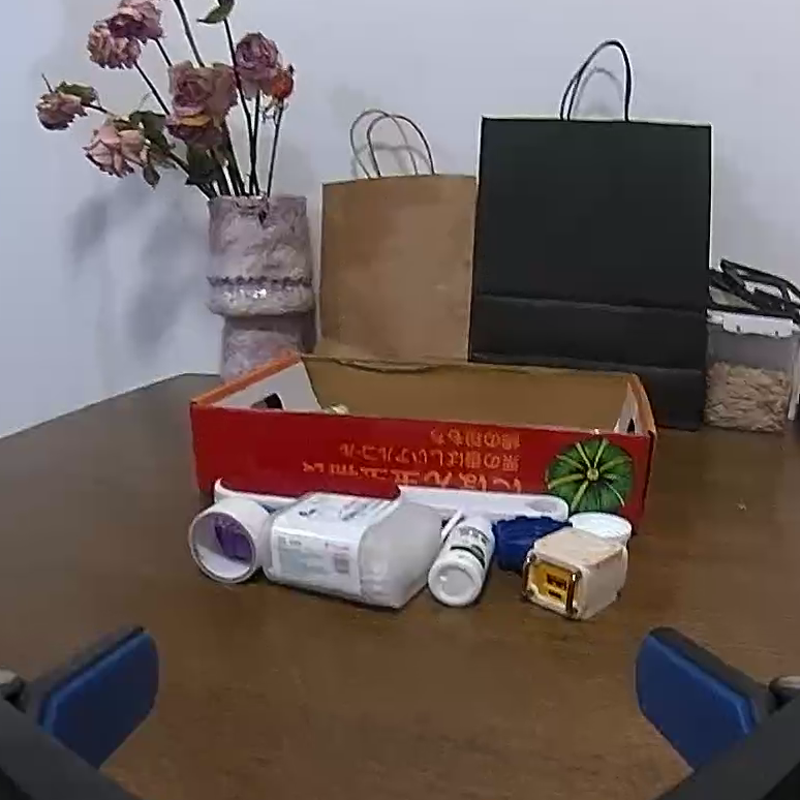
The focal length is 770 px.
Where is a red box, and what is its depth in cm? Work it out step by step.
Position in the image: (303, 423)
Edge pixels: (190, 417), (652, 448)
Size in pixels = √((652 - 190)² + (448 - 417)²) = 463 px
True size ≈ 32.5 cm
Depth = focal length × true size / size in pixels = 770 × 32.5 / 463 = 54.0 cm
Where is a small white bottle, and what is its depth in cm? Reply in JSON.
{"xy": [458, 573], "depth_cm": 40.4}
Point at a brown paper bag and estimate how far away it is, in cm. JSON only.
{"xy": [395, 283], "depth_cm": 89.6}
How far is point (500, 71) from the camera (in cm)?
85.1
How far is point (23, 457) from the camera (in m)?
0.665
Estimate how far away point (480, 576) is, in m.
0.406
